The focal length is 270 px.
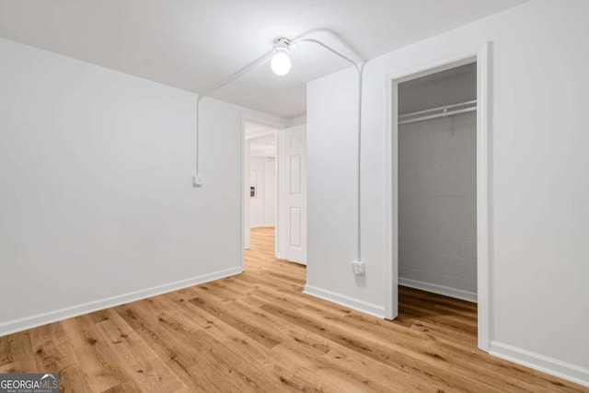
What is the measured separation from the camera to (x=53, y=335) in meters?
2.10

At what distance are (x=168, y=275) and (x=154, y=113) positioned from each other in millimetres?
1826

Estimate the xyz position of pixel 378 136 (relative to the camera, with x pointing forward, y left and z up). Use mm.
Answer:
(2436, -755, 537)

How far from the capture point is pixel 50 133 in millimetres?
2340

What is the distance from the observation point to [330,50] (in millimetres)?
2287

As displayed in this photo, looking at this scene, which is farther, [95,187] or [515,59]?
[95,187]

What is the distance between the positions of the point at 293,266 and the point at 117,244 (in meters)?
2.35

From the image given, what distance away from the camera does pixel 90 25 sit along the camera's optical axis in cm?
198

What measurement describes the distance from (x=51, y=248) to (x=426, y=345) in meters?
3.14

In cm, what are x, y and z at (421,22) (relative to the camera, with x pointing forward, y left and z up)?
(197, -92, 126)

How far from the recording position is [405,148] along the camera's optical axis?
11.0 ft

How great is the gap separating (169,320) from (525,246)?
2.75 meters

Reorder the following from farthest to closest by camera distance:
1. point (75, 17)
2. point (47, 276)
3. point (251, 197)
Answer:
point (251, 197), point (47, 276), point (75, 17)

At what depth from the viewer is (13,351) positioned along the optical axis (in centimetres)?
188

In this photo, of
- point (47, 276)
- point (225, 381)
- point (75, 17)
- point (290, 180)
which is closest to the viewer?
point (225, 381)

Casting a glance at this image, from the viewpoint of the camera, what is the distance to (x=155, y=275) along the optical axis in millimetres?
3008

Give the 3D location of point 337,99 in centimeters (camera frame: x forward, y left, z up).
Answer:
(277, -44, 98)

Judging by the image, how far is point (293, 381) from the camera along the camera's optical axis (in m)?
1.59

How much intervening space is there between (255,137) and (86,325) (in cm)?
464

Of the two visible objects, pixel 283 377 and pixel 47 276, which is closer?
pixel 283 377

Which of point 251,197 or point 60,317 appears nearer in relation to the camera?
point 60,317

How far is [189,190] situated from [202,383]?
2.21 m

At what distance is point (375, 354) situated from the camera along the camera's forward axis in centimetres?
184
